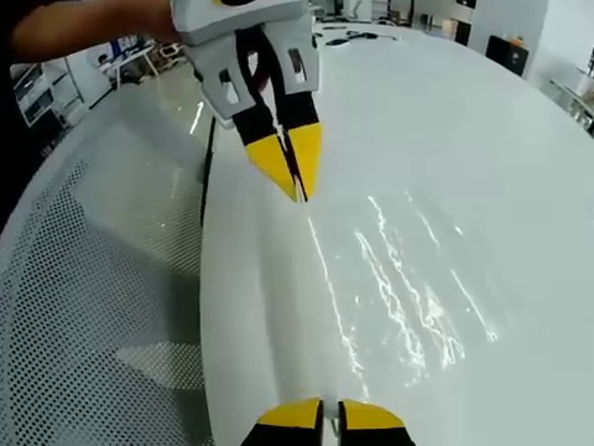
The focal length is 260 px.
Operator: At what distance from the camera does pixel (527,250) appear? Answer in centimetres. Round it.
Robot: 20 centimetres
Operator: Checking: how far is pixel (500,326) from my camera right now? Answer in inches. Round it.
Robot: 6 inches
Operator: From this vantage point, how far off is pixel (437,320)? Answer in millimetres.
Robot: 170 millimetres
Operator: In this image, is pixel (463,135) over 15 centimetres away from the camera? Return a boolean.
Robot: true
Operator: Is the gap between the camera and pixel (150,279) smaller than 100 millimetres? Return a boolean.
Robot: false
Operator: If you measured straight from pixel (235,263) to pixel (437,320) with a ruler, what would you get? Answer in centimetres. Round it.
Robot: 17 centimetres
